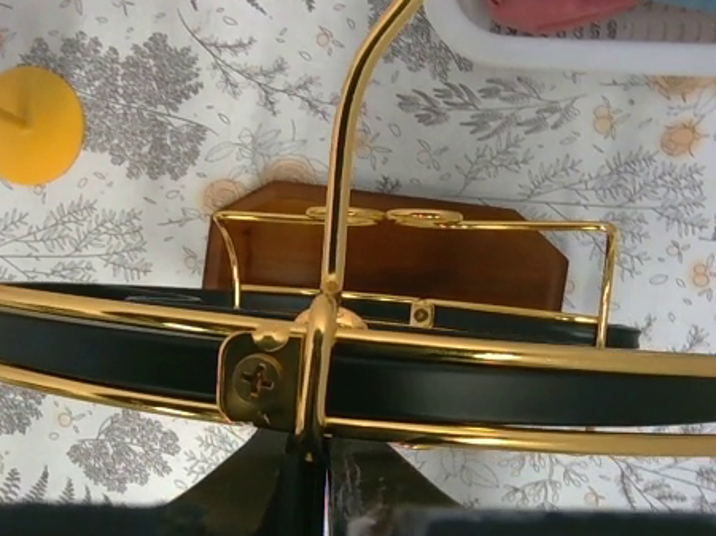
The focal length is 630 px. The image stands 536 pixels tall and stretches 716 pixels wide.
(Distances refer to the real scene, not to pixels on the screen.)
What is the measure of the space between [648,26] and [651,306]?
16.3 cm

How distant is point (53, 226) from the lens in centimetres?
39.1

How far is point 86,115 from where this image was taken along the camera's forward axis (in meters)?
0.391

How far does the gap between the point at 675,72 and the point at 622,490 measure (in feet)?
0.809

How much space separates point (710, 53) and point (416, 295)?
0.608 ft

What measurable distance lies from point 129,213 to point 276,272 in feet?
0.339

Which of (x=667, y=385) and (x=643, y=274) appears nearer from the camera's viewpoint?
(x=667, y=385)

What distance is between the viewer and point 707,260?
0.383m

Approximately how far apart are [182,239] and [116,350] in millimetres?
300

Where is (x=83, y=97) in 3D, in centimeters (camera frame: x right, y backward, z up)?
(-17.4, -39.1, 10.8)

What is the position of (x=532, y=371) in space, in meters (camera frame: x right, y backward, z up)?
(0.028, -0.101, -0.017)

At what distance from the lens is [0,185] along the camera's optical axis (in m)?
0.392

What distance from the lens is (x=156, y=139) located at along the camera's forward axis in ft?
1.279

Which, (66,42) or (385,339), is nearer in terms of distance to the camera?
(385,339)

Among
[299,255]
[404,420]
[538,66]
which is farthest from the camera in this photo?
[299,255]

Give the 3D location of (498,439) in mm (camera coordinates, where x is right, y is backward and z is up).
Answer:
(23, -101, -28)

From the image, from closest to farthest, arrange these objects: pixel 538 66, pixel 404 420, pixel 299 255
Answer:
pixel 404 420
pixel 538 66
pixel 299 255

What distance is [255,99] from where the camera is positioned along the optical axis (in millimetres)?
388

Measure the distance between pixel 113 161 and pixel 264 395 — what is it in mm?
337

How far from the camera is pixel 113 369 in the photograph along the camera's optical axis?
10.0 cm

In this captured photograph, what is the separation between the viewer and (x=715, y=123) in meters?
0.383

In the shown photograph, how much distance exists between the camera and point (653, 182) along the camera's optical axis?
38.4 cm
